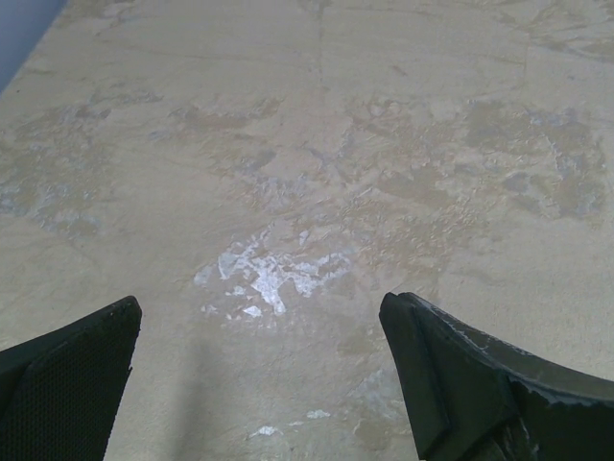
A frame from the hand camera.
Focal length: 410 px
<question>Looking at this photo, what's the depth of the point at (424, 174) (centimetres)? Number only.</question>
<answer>23.1</answer>
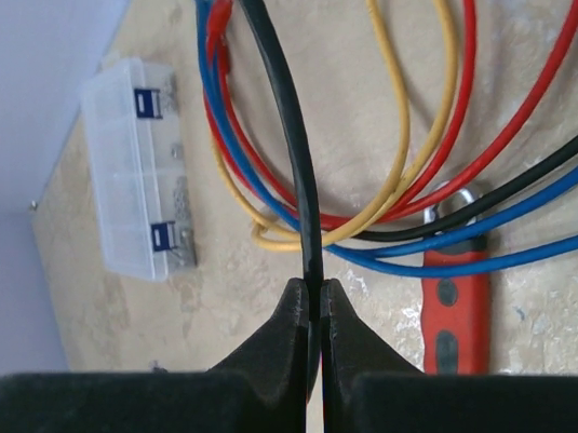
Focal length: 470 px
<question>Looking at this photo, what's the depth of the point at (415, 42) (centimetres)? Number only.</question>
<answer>24.8</answer>
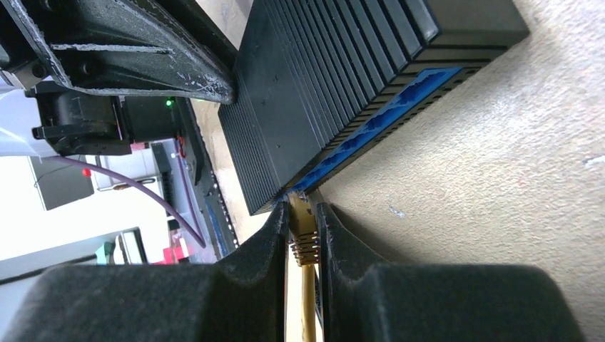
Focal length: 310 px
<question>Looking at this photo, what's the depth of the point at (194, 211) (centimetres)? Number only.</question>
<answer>51.0</answer>
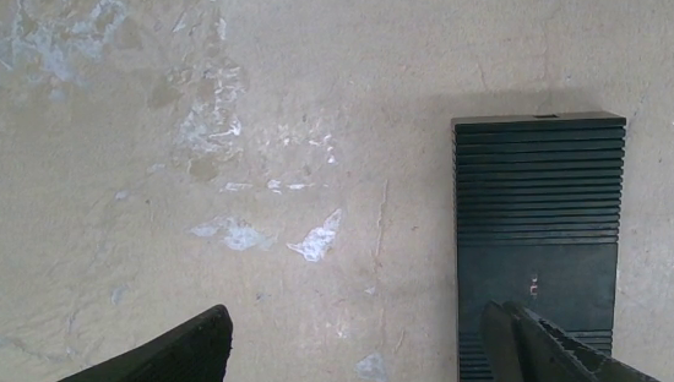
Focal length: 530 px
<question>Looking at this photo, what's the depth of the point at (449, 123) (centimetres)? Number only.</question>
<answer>22.8</answer>
